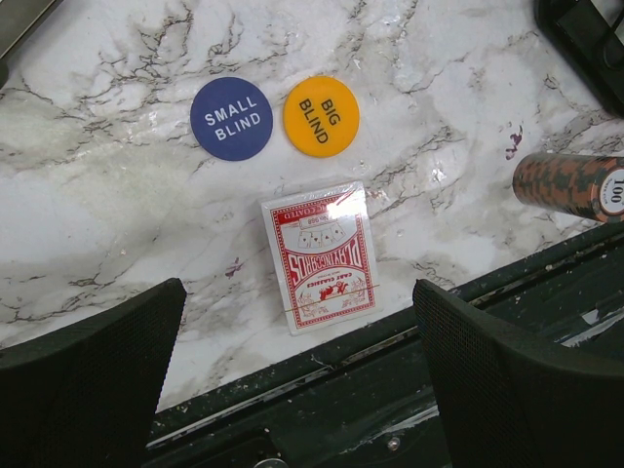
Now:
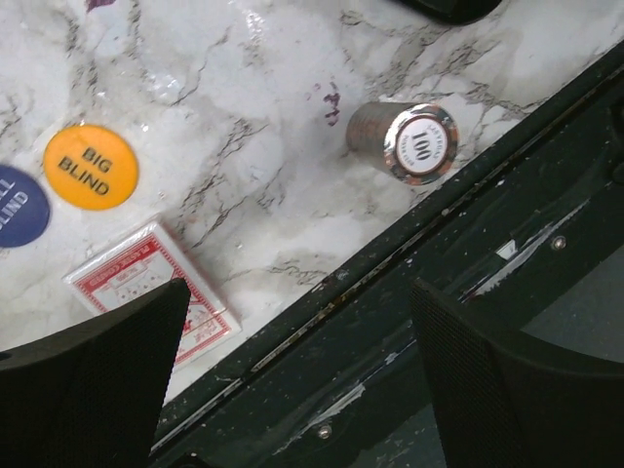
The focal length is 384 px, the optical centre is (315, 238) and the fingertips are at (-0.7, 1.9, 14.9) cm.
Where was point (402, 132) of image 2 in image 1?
[609, 174]
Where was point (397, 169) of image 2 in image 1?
[595, 202]
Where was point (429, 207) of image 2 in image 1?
[539, 258]
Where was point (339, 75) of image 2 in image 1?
[527, 122]
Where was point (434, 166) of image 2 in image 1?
[619, 210]
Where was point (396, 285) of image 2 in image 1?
[502, 316]
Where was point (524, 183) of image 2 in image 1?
[619, 263]
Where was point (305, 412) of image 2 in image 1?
[382, 418]
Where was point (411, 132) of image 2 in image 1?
[615, 177]
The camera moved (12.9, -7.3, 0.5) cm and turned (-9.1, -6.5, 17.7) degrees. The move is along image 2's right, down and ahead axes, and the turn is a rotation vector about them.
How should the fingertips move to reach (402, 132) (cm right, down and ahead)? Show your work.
Same point in image 1: (609, 174)
Lens distortion: small
With the camera's turn undone = (609, 174) rotated by (9.1, 6.5, -17.7) degrees = (656, -11)
Parallax in x = 656 - 402 = 254 px
Pixels from centre = 656 - 315 = 341 px
Depth = (focal length * move right - pixels from centre * move ahead) / parallax = (384 * 12.9 - 341 * 0.5) / 254 = (4953.6 - 170.5) / 254 = 4783.1 / 254 = 18.8 cm
Right of the camera = (x - centre x) * depth / focal length = (402 - 315) * 18.8 / 384 = 4.3 cm
Down from the camera = (y - centre y) * depth / focal length = (132 - 238) * 18.8 / 384 = -5.2 cm
From the fingertips = (right, down, depth) - fingertips = (4.3, -5.2, 18.8) - (-0.7, 1.9, 14.9) = (5.0, -7.1, 3.9) cm
Between the fingers? no
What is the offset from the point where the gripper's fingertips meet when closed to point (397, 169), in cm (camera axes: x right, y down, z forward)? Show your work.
Same point in image 1: (595, 202)
Lens distortion: small
With the camera's turn undone = (595, 202) rotated by (9.1, 6.5, -17.7) degrees = (645, 28)
Parallax in x = 645 - 397 = 248 px
Pixels from centre = 645 - 315 = 330 px
Depth = (focal length * move right - pixels from centre * move ahead) / parallax = (384 * 12.9 - 330 * 0.5) / 248 = (4953.6 - 165) / 248 = 4788.6 / 248 = 19.3 cm
Right of the camera = (x - centre x) * depth / focal length = (397 - 315) * 19.3 / 384 = 4.1 cm
Down from the camera = (y - centre y) * depth / focal length = (169 - 238) * 19.3 / 384 = -3.5 cm
From the fingertips = (right, down, depth) - fingertips = (4.1, -3.5, 19.3) - (-0.7, 1.9, 14.9) = (4.8, -5.4, 4.4) cm
Between the fingers? no
